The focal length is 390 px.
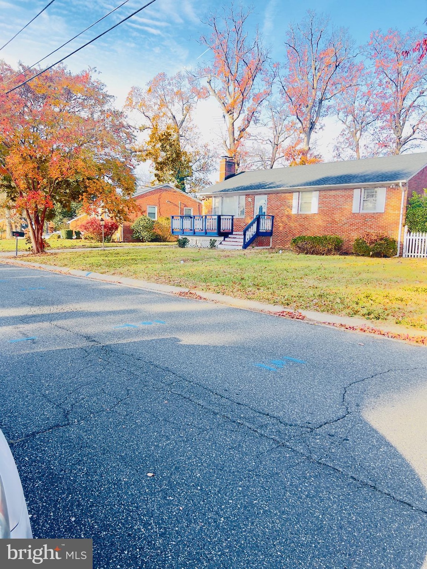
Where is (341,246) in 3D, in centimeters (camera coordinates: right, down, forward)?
(706, -209, 2123)

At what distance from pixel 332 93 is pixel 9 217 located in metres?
34.2

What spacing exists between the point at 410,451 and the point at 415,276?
10.7m

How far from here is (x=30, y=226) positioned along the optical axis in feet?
64.8

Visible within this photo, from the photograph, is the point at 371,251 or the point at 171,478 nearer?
the point at 171,478

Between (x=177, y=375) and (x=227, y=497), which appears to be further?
(x=177, y=375)

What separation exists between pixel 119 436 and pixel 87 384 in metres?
1.14

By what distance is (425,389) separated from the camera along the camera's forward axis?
415 cm

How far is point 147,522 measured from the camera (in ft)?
7.08

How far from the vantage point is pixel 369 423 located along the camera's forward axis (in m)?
3.36

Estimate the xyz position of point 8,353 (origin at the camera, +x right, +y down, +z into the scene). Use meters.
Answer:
(-2.59, 0.88, 4.89)

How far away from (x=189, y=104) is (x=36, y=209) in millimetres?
27663

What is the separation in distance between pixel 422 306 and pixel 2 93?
1825cm

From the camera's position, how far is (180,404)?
3578 millimetres

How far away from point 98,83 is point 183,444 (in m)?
20.3

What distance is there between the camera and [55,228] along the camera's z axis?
4038 cm

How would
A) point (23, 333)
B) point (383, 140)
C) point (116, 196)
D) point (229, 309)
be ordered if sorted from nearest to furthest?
point (23, 333) → point (229, 309) → point (116, 196) → point (383, 140)

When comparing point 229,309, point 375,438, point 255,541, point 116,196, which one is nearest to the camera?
point 255,541

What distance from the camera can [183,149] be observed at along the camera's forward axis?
1672 inches

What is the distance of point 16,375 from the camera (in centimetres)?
418

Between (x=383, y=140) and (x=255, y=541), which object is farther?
(x=383, y=140)

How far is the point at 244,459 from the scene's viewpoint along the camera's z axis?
278 centimetres

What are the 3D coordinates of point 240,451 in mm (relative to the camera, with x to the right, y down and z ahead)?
(204, 1246, 2875)
